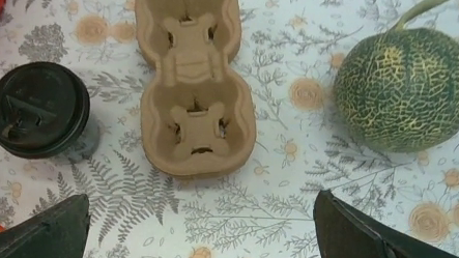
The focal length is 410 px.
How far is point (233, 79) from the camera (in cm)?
39.1
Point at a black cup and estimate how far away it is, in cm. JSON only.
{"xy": [37, 106], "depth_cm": 35.0}
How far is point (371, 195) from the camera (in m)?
0.42
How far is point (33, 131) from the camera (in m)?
0.34
